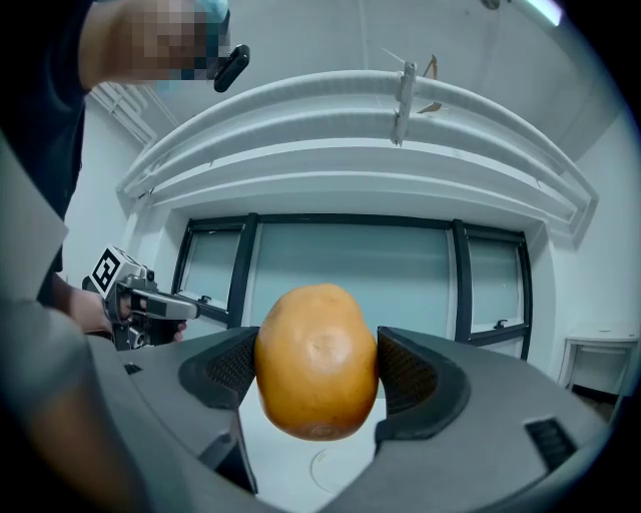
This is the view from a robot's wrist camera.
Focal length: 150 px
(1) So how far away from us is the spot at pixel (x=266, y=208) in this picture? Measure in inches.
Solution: 46.9in.
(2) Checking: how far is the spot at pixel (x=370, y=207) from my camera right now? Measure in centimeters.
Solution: 103.6cm.
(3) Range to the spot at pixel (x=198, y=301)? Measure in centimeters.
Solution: 120.5cm.
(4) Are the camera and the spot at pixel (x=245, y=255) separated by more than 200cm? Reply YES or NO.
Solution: NO.
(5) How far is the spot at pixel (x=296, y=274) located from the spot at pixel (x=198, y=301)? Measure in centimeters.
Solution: 103.9cm.
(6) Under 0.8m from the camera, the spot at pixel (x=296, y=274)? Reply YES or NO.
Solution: NO.
